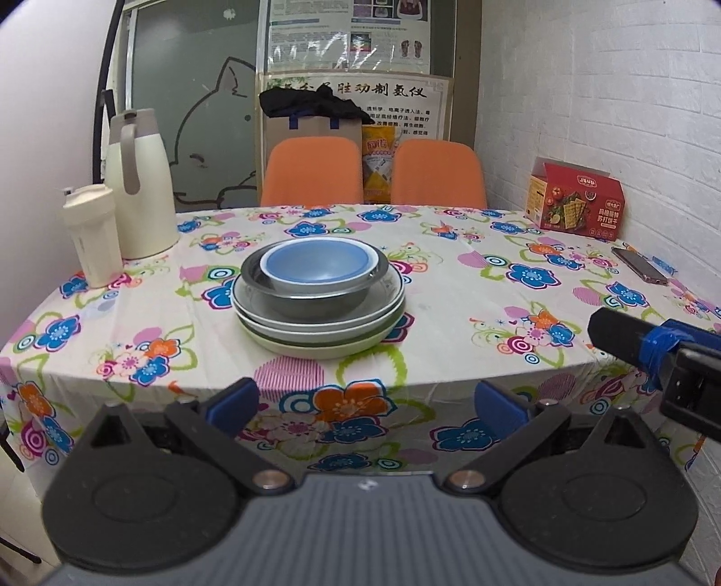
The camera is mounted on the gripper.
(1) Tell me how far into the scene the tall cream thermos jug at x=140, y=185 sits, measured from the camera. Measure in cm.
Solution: 42.0 centimeters
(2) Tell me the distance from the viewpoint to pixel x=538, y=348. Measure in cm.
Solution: 30.9 centimeters
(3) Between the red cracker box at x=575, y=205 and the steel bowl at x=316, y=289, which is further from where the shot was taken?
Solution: the red cracker box
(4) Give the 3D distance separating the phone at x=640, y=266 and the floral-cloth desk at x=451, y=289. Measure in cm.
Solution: 44.9 centimeters
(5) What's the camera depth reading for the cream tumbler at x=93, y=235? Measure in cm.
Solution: 34.2 centimeters
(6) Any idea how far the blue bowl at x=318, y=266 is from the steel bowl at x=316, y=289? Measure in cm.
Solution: 9.5 centimeters
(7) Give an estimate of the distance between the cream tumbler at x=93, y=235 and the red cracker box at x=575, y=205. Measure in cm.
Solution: 91.3 centimeters
